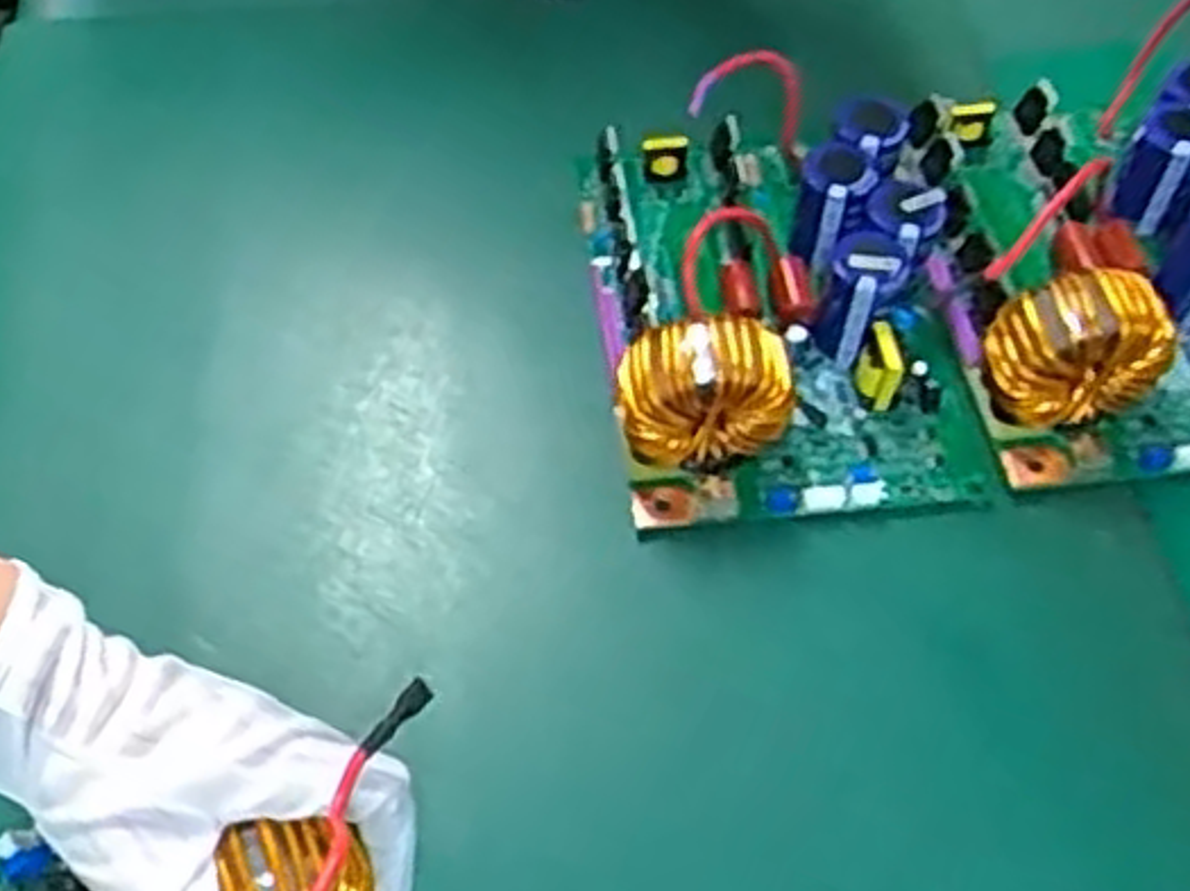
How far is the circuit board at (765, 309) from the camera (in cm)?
58.8
